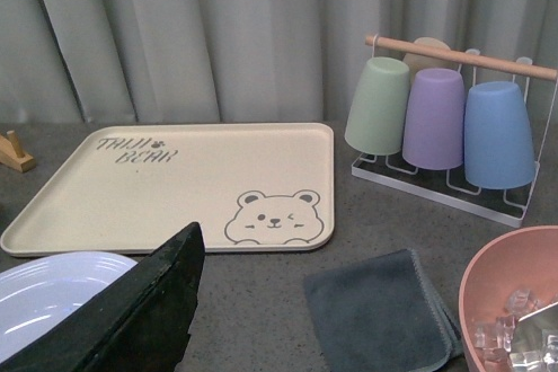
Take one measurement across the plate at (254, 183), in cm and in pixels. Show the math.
Real size ≈ 39.1 cm
Edges: (39, 191), (333, 186)
Size in the image = sqrt((333 - 39)^2 + (191 - 186)^2) = 294 px
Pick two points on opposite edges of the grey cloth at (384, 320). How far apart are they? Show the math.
Real size ≈ 12.1 cm
Edges: (318, 339), (443, 304)
Size in the image = sqrt((443 - 318)^2 + (339 - 304)^2) = 130 px
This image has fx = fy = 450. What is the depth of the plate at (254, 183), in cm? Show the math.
Distance = focal length * real size / size in the image = 450 * 39.1 / 294 = 59.8 cm
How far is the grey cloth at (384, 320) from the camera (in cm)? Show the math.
Distance = focal length * real size / size in the image = 450 * 12.1 / 130 = 41.9 cm
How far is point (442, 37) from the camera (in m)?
0.70
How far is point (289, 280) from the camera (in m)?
0.47
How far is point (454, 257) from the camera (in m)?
0.50
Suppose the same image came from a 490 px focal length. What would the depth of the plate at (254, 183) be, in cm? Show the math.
Distance = focal length * real size / size in the image = 490 * 39.1 / 294 = 65.2 cm
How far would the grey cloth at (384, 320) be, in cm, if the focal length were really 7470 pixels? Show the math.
Distance = focal length * real size / size in the image = 7470 * 12.1 / 130 = 695.3 cm
